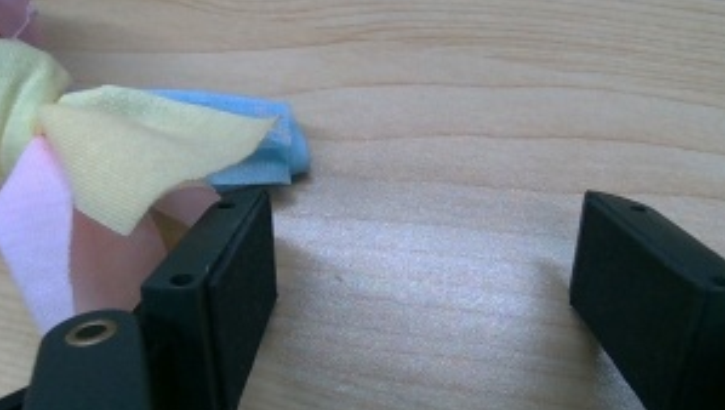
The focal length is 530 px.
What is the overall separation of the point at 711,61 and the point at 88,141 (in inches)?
5.71

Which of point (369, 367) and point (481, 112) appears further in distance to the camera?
point (481, 112)

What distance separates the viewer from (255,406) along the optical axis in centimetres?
9.6

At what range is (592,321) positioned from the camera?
0.295 ft

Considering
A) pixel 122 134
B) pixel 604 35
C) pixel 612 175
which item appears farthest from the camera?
pixel 604 35

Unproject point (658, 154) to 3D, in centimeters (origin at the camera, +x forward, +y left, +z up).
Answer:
(12.0, -6.9, 1.2)

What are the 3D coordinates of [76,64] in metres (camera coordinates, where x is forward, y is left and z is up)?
(0.139, 0.074, 0.036)

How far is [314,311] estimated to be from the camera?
4.10 inches

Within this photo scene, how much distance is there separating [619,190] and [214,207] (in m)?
0.09

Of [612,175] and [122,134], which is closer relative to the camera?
[122,134]

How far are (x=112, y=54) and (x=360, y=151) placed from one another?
2.86 inches

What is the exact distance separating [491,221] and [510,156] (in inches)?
0.72

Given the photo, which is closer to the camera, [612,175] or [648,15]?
[612,175]

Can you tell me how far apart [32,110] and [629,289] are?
0.10 m

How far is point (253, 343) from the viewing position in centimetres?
8.1

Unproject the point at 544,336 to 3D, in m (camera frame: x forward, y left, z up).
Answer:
(0.100, -0.035, -0.025)

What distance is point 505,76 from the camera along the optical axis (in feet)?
0.43

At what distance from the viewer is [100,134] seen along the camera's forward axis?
0.277ft

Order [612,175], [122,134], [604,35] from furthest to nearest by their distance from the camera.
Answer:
[604,35], [612,175], [122,134]

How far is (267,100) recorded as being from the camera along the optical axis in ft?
0.41

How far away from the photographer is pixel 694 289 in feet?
0.20

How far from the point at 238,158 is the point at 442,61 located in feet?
0.24

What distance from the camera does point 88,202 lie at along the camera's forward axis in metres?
0.08
